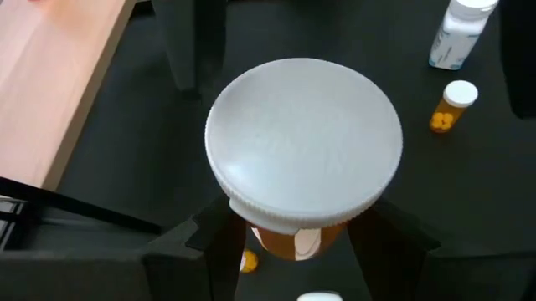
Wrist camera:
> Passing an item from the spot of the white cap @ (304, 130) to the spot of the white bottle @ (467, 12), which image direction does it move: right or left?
right
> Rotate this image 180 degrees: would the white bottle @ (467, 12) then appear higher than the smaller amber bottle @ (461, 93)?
no
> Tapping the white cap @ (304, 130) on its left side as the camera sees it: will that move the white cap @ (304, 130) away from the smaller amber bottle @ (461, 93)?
no
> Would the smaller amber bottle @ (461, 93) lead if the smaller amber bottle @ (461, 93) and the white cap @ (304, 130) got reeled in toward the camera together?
no
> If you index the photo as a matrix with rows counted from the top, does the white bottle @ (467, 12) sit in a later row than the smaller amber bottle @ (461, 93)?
no
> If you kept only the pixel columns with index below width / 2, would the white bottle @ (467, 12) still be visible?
no
